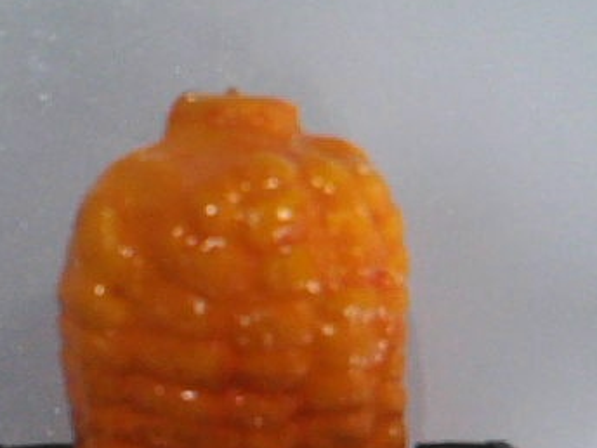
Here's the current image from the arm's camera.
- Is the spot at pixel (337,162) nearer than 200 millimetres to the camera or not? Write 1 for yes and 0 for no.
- 1
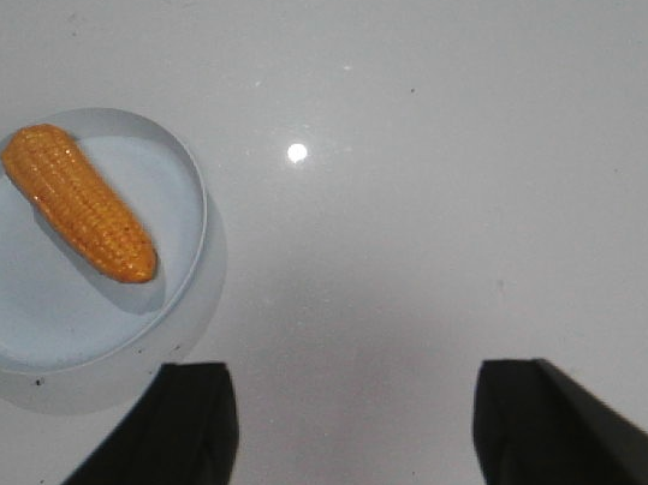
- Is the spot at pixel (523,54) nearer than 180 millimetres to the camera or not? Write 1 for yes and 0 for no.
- 0
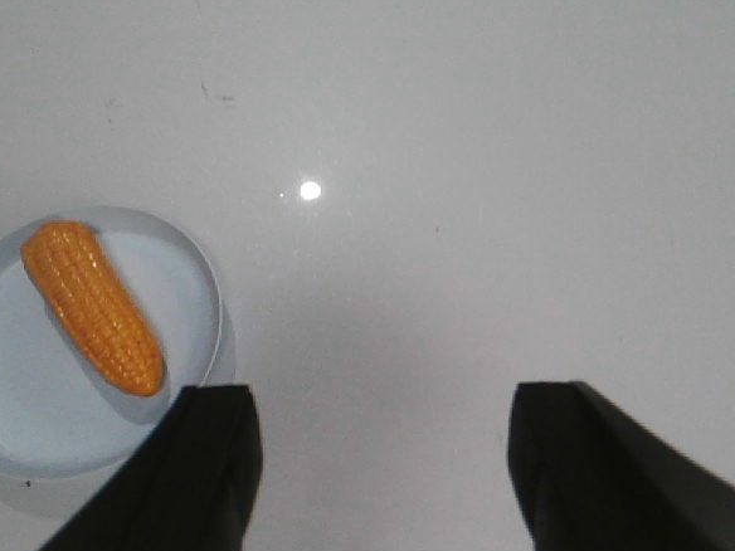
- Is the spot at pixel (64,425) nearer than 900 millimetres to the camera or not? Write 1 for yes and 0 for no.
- 1
